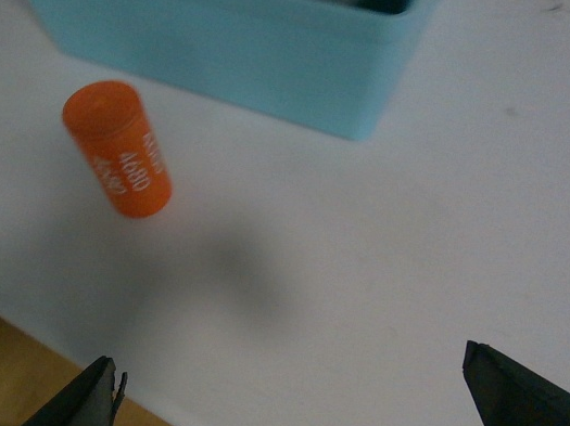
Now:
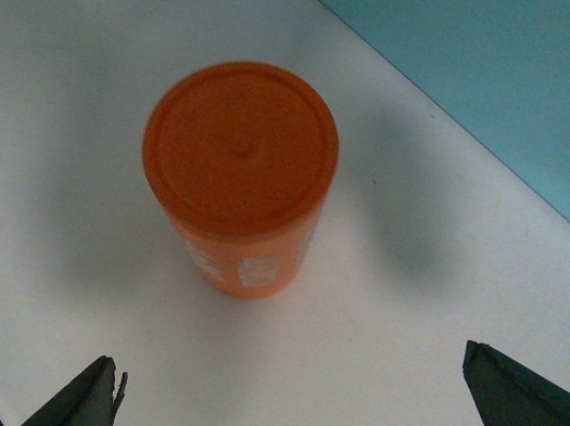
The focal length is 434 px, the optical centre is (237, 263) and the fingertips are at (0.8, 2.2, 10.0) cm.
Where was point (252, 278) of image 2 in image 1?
[134, 177]
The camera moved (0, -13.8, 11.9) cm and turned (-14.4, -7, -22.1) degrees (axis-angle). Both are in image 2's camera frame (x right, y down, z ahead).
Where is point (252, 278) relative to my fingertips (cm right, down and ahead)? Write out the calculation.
Same point in image 1: (134, 177)
Lens distortion: small
Corrected for the turn = (134, 177) rotated by (14.4, 7, 22.1) degrees = (245, 34)
Disparity in y = 34 − 278 = -244 px
Pixels from centre = 34 − 263 = -229 px
Depth = (focal length × move down − pixels from centre × move ahead) / disparity = (434 × (-13.8) − (-229) × 11.9) / (-244) = (-5989.2 − (-2725.1)) / (-244) = -3264.1 / (-244) = 13.4 cm
Right of the camera = (x − centre x) × depth / focal length = (252 − 237) × 13.4 / 434 = 0.5 cm
Down from the camera = (y − centre y) × depth / focal length = (278 − 263) × 13.4 / 434 = 0.5 cm
From the fingertips = (right, down, depth) − fingertips = (0.5, 0.5, 13.4) − (0.8, 2.2, 10.0) = (-0.3, -1.7, 3.4) cm
Would the fingertips close on that exact spot? no
